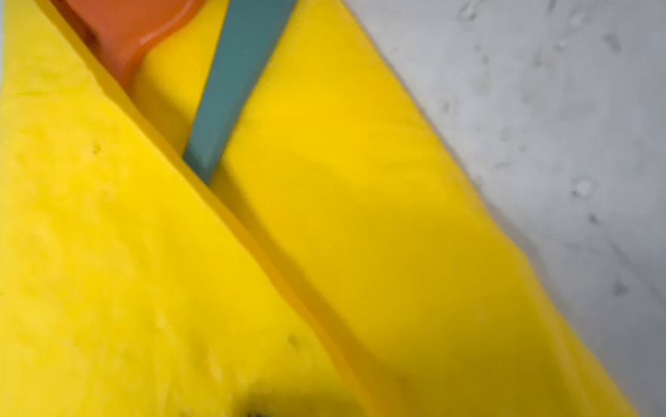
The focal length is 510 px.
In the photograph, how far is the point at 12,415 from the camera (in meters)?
0.11

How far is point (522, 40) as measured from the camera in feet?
0.28

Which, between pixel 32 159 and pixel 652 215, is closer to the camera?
pixel 652 215

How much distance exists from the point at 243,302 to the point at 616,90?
0.07 metres

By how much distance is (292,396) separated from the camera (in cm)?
9.4

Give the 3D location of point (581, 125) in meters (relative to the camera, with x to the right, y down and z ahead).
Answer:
(0.036, -0.012, 0.084)

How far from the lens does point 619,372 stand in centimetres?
8.5

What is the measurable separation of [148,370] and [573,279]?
0.08 m

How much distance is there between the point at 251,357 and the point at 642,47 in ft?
0.25

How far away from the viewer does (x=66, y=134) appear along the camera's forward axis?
101 mm

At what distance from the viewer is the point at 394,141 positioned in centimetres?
9.0

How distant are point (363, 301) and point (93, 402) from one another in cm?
6.2

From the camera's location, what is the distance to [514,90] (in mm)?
86

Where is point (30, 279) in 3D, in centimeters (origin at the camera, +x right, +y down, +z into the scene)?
(-6.9, 1.5, 10.7)

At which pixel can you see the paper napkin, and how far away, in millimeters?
(151, 305), 99 millimeters

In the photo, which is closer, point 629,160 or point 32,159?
point 629,160

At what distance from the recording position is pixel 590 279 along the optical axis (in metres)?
0.09
